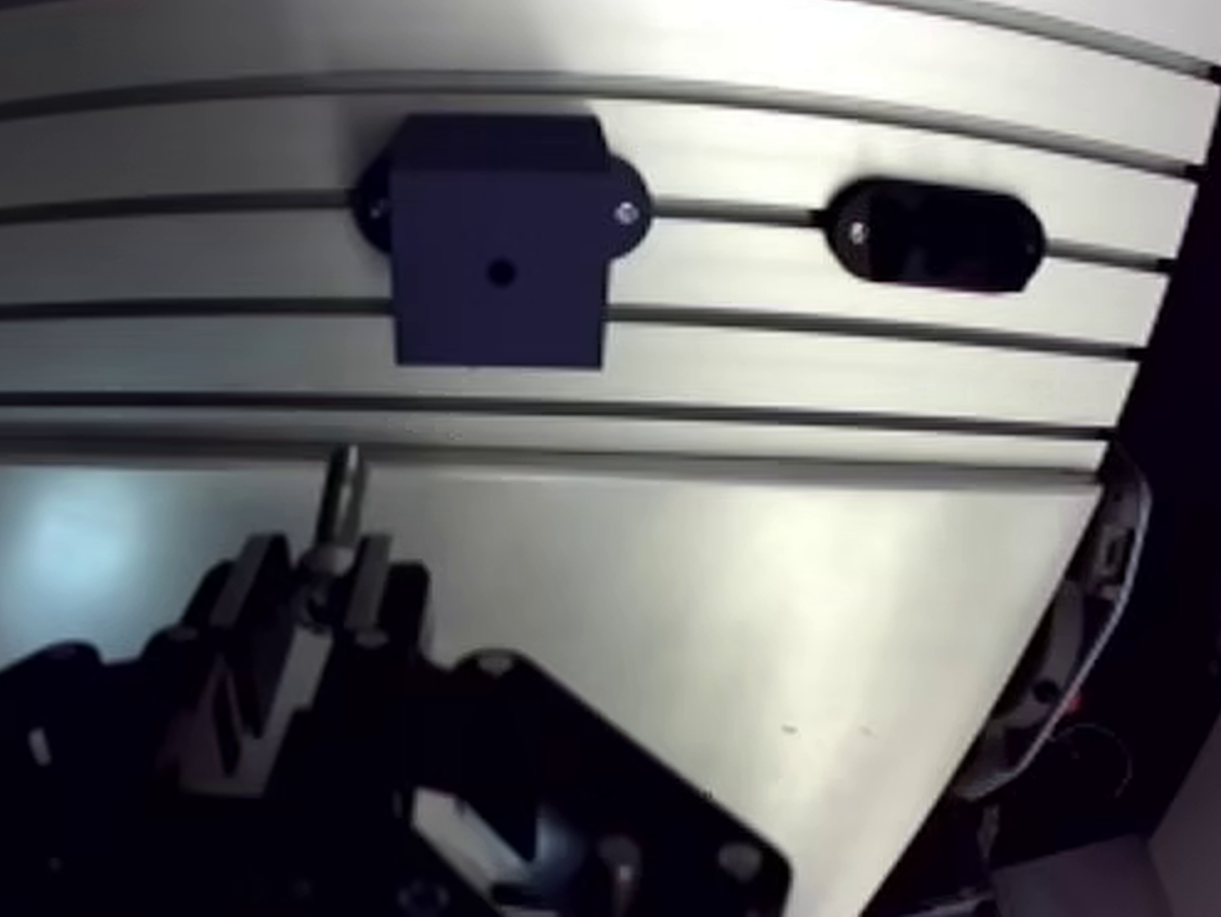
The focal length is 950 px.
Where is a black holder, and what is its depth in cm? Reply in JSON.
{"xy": [498, 206], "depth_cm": 30.1}
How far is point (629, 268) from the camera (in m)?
0.387
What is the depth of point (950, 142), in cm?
34.1
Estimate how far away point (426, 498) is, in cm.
45.4
